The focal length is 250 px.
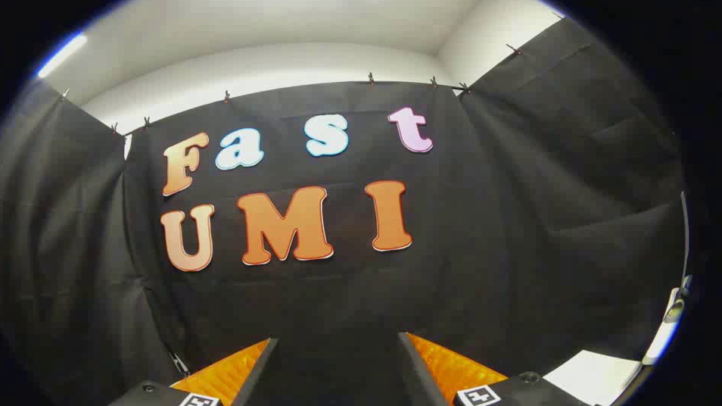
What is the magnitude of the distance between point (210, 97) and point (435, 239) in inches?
77.43

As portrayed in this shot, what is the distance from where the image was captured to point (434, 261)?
1.068 meters

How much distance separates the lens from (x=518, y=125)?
3.979ft

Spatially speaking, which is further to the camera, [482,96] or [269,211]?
[482,96]

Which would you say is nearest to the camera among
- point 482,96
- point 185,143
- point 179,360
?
point 179,360

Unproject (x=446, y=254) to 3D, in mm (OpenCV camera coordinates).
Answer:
(401, 263, 1085)

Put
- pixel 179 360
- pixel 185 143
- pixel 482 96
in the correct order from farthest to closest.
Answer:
pixel 482 96
pixel 185 143
pixel 179 360

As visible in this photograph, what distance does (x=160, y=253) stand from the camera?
3.115 feet

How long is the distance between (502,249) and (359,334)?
33.33 inches

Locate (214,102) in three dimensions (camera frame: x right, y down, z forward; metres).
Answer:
(-0.900, -0.794, 1.279)

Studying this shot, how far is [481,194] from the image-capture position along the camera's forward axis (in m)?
1.207

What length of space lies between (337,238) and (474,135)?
110.9 cm

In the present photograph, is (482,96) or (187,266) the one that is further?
(482,96)

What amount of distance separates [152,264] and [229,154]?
789mm

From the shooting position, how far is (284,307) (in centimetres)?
93.0

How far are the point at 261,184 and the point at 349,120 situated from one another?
0.610 m

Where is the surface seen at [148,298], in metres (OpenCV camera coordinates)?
(-1.091, 0.509, 0.832)

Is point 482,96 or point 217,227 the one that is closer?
point 217,227

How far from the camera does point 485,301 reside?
1010mm

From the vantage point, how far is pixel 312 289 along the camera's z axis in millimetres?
965

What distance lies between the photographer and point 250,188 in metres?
1.070

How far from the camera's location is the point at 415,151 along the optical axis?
50.00 inches

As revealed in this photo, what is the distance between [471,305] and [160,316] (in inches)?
62.53
